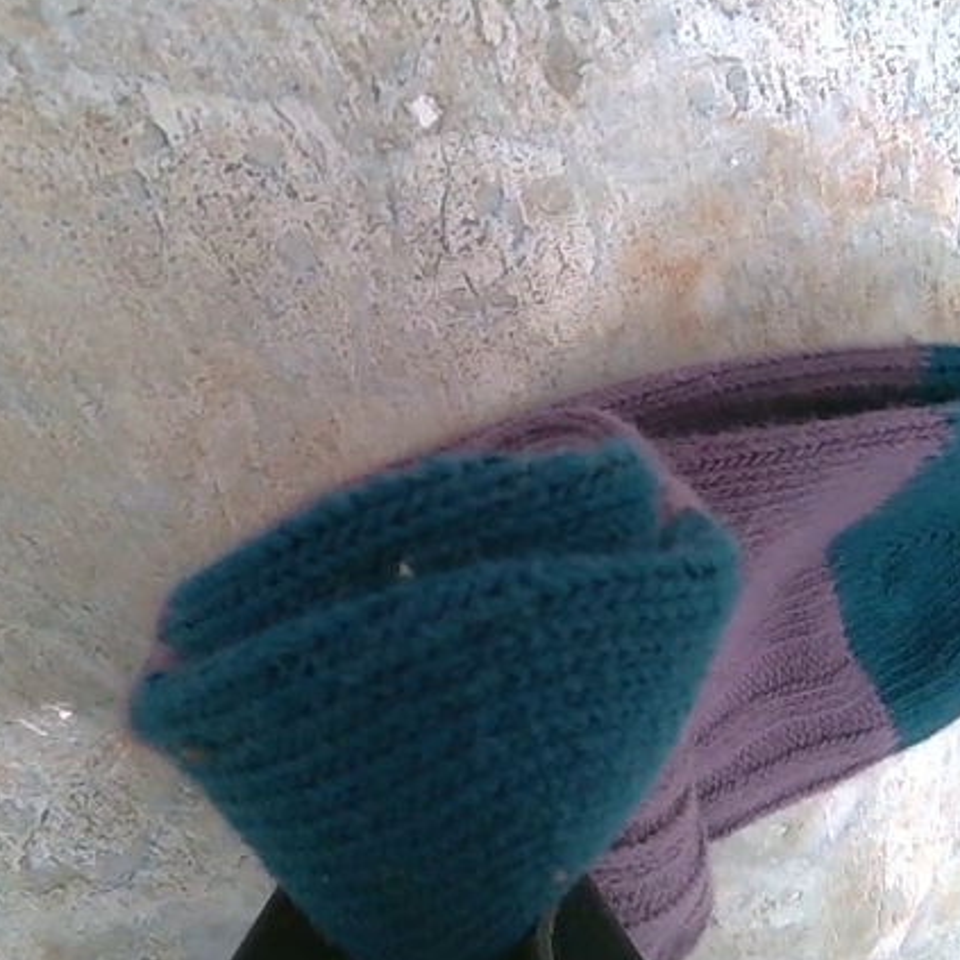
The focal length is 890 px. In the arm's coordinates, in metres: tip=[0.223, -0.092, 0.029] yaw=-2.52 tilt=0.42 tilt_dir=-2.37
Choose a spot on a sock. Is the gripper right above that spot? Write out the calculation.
Sock: pixel (430, 688)
Where the gripper would land: (353, 716)
Gap right in the picture ≈ -0.011 m (measured in the arm's xy plane; from this camera angle, the point appears right of the landing spot)
Gap up in the picture ≈ 0.036 m
Picture right, in the arm's axes = (cos(yaw), sin(yaw)) = (cos(-2.52), sin(-2.52)) = (-0.813, -0.582)
Picture up, in the arm's axes = (-sin(yaw), cos(yaw)) = (0.582, -0.813)
Move = gap right * picture right + gap up * picture up = -0.011 * (-0.813, -0.582) + 0.036 * (0.582, -0.813) = (0.030, -0.023) m
Target = tip + move = (0.223, -0.092) + (0.030, -0.023) = (0.253, -0.115) m
Length of the move = sqrt(0.030^2 + (-0.023)^2) = 0.038 m
Lined up (within 0.02 m)? 0.038 >= 0.02, so no
